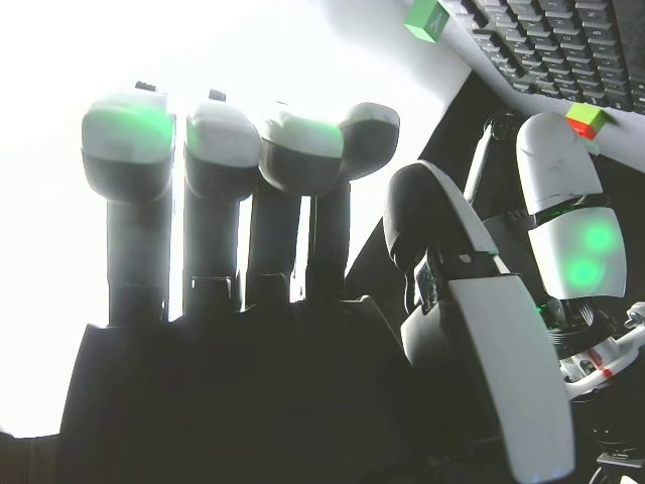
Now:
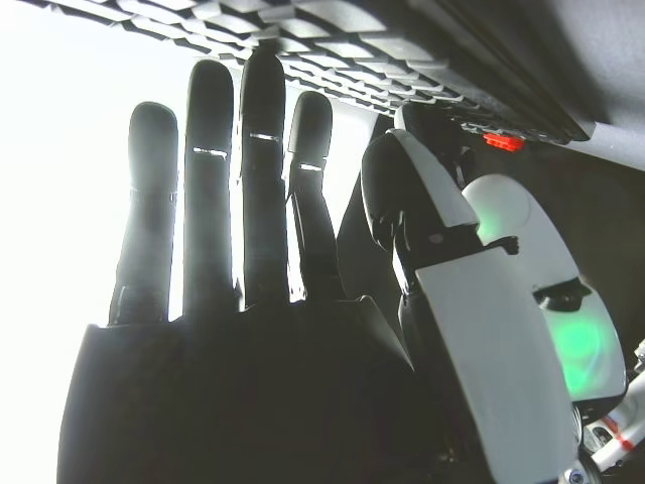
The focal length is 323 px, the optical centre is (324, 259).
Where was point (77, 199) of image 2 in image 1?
[185, 95]
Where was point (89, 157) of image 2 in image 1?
[207, 59]
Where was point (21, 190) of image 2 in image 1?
[142, 71]
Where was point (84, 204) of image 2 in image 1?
[189, 102]
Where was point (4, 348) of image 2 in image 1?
[77, 220]
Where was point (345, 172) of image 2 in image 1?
[410, 146]
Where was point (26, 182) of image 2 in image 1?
[149, 65]
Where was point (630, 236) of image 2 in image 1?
out of view
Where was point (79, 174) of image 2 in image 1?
[194, 73]
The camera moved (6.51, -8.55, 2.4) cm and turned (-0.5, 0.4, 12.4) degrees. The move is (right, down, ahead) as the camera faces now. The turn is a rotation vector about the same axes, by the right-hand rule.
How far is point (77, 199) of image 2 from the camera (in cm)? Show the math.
In image 1: (185, 95)
Lens distortion: too large to triangulate
Estimated depth ≈ 32.6 cm
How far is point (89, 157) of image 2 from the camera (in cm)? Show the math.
In image 1: (207, 59)
Lens distortion: too large to triangulate
Estimated depth ≈ 31.7 cm
